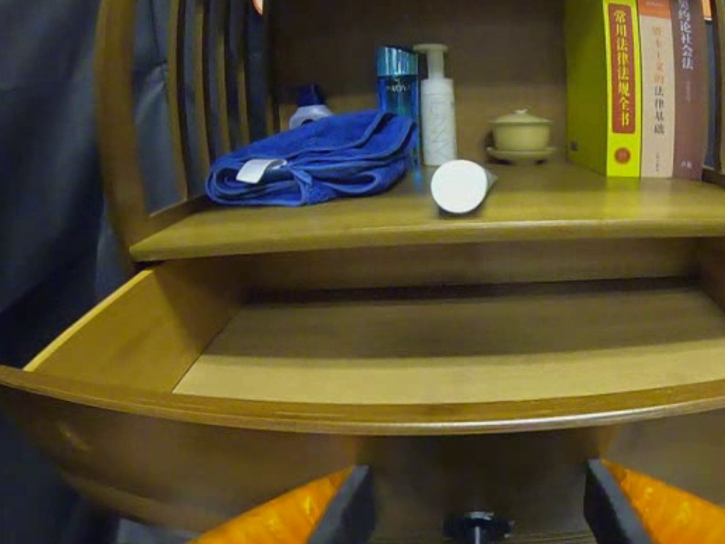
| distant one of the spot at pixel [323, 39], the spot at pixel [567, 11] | The spot at pixel [323, 39]. |
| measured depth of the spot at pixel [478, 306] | 46.4cm. |
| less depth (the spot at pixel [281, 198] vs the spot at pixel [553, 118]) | The spot at pixel [281, 198]. |
